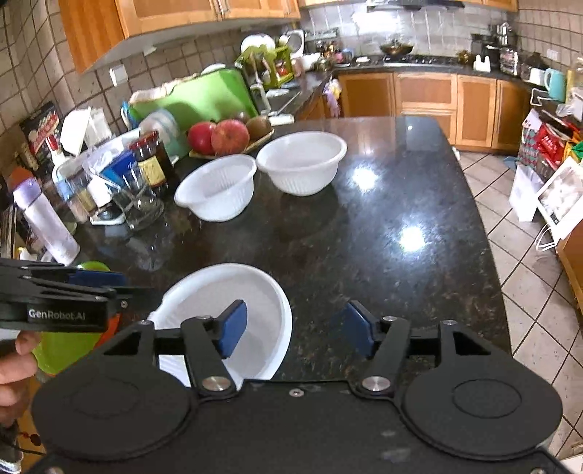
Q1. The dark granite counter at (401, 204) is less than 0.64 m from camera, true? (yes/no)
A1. yes

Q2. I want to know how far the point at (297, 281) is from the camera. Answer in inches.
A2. roughly 11.0 in

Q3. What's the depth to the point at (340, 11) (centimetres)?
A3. roughly 207.9 cm

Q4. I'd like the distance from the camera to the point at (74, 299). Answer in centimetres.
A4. roughly 11.1 cm

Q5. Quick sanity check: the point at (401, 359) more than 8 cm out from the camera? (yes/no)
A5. no

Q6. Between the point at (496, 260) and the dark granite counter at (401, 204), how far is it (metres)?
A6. roughly 1.478 m

